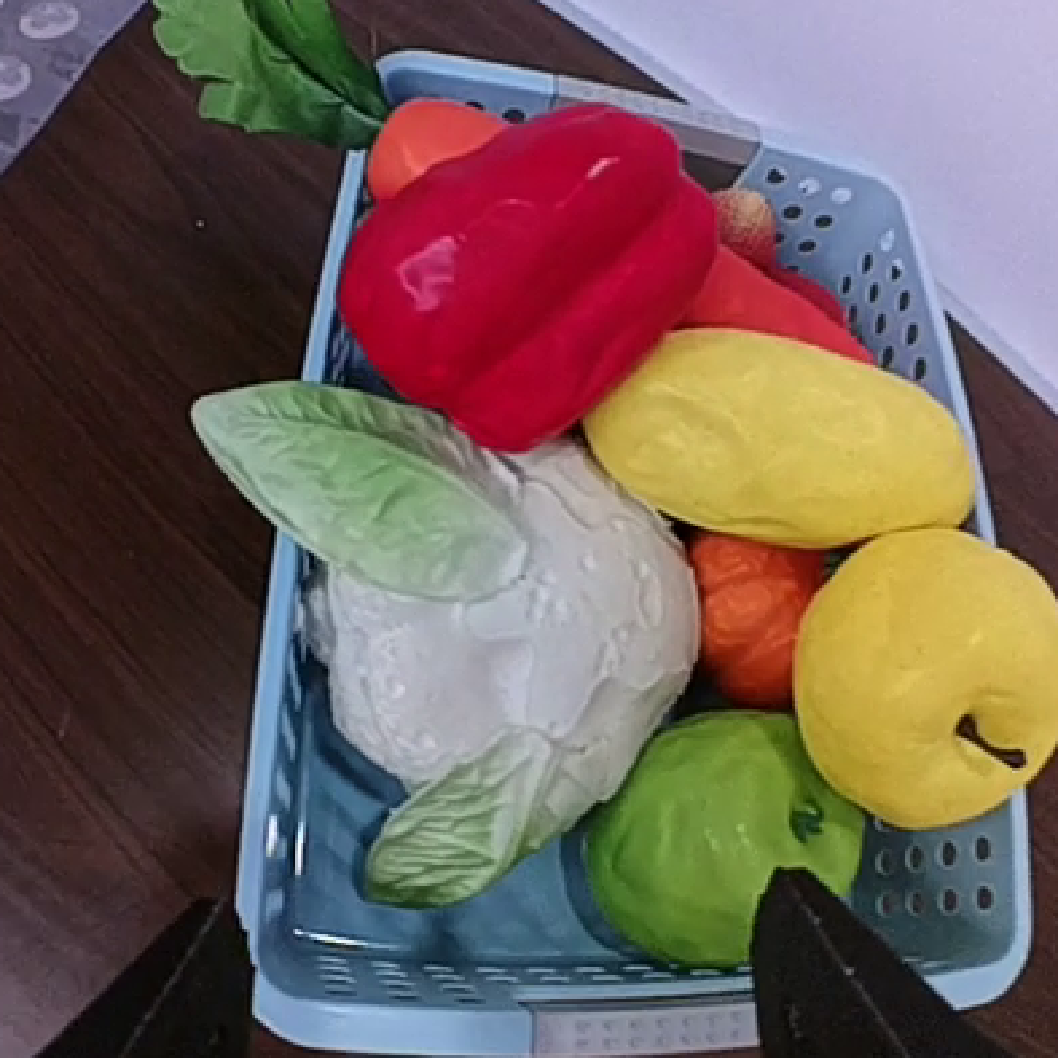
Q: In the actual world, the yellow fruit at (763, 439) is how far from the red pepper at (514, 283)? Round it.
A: 8 cm
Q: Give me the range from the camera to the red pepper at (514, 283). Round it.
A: 20 cm
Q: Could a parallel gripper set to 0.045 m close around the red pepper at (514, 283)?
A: no
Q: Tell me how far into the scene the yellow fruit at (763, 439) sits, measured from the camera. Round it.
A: 22 cm
